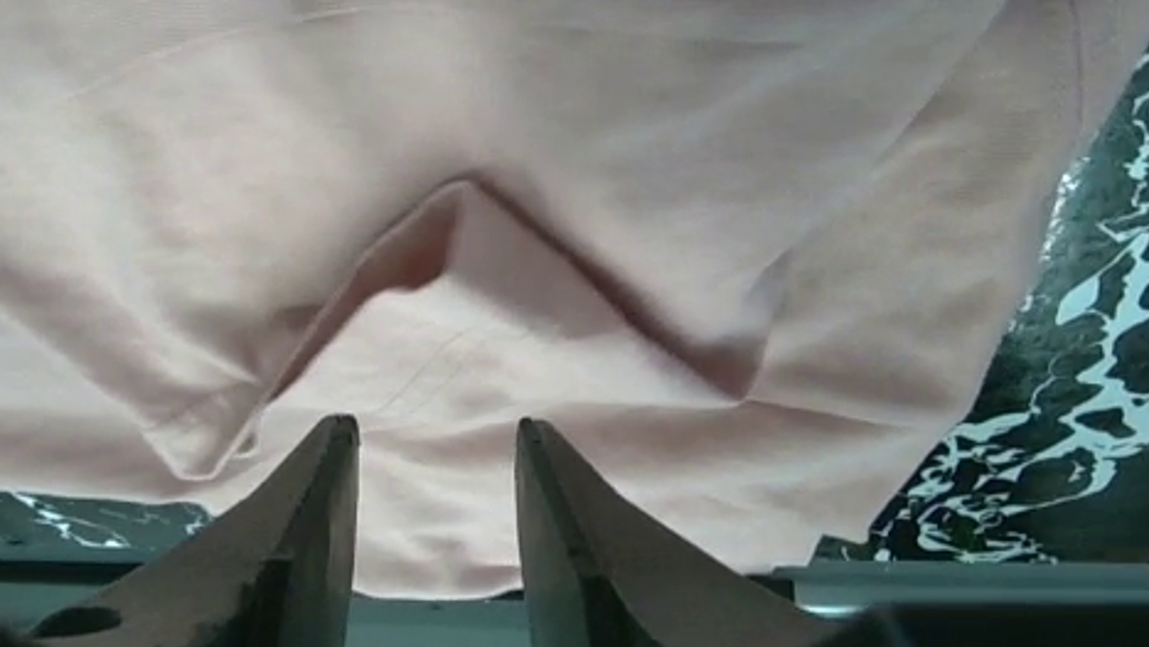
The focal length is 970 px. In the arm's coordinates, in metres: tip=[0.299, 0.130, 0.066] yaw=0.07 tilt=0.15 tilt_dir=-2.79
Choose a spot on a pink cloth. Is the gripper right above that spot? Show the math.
Pink cloth: pixel (180, 84)
Spot straight below the gripper: (462, 269)
Offset right in the image ≈ -0.053 m
Offset up in the image ≈ 0.022 m
Image right, in the arm's axes = (cos(yaw), sin(yaw)) = (cos(0.07), sin(0.07)) = (0.998, 0.070)
Image up, in the arm's axes = (-sin(yaw), cos(yaw)) = (-0.070, 0.998)
Move = offset right × image right + offset up × image up = -0.053 × (0.998, 0.070) + 0.022 × (-0.070, 0.998) = (-0.054, 0.018) m
Goal = tip + move = (0.299, 0.130) + (-0.054, 0.018) = (0.245, 0.148) m
Distance to move = √((-0.054)² + 0.018²) = 0.057 m
Lined up (within 0.02 m)? 0.057 ≥ 0.02, so no
